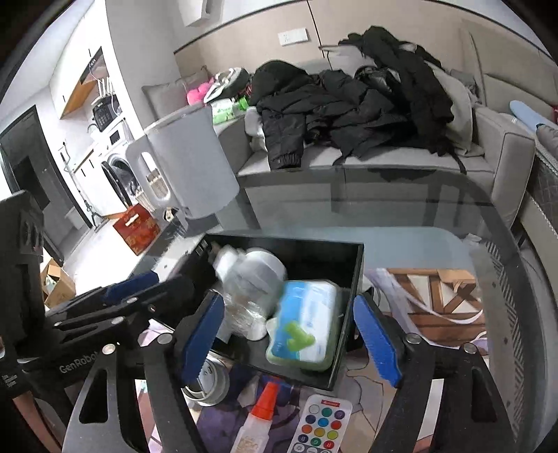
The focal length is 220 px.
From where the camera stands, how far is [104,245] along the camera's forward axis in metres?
1.510

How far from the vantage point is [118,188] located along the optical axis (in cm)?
121.0

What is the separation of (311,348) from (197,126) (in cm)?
38.5

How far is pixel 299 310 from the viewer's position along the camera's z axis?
0.167 meters

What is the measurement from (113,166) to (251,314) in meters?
1.596

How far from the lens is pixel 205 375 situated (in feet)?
0.537

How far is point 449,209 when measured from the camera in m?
0.329

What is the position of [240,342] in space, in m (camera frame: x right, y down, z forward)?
(-0.048, 0.100, 0.191)

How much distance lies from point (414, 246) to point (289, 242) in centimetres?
25.4

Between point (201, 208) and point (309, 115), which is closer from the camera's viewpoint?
point (201, 208)

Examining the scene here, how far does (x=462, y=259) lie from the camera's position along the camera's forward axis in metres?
0.269

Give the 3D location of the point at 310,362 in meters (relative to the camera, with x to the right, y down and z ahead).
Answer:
(0.015, 0.086, 0.134)

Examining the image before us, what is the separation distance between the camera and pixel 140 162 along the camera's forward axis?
322 mm

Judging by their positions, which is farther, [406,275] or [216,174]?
[216,174]

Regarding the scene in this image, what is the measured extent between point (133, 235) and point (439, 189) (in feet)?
5.004

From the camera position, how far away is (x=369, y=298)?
0.102 meters

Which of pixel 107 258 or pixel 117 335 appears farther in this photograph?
pixel 107 258
